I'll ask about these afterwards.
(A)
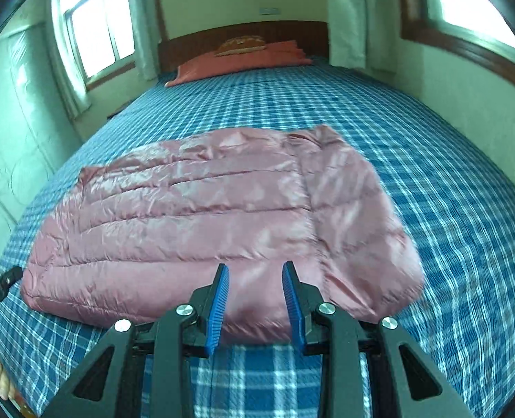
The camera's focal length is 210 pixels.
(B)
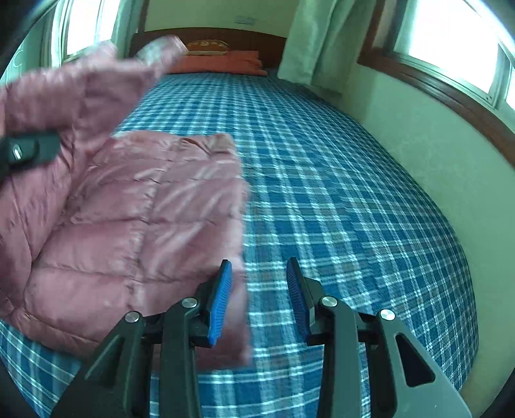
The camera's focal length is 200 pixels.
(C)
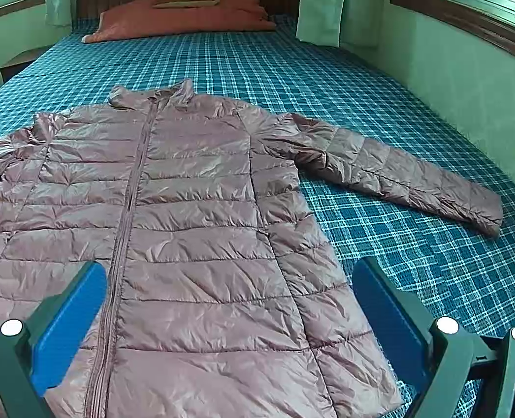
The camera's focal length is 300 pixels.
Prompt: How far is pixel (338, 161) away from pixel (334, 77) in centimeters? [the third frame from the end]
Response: 83.1 cm.

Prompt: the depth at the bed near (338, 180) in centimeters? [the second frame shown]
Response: 32.4 cm.

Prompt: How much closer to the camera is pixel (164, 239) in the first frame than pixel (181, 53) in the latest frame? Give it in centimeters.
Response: 76.0 cm.

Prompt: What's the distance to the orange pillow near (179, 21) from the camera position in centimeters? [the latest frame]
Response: 123.3 cm.

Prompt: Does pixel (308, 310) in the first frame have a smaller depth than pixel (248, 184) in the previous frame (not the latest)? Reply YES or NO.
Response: YES.

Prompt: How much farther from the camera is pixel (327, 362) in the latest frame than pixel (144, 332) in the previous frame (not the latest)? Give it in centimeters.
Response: 18.7 cm.

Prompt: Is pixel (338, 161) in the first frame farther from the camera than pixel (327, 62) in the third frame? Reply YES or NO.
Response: NO.

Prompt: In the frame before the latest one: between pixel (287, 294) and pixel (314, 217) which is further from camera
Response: Pixel (314, 217).

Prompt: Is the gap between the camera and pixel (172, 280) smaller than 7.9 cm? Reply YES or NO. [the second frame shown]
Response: NO.

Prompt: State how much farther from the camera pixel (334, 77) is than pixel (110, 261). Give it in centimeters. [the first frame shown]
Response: 62.7 cm.

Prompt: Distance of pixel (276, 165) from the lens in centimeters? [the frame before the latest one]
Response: 31.9 cm.

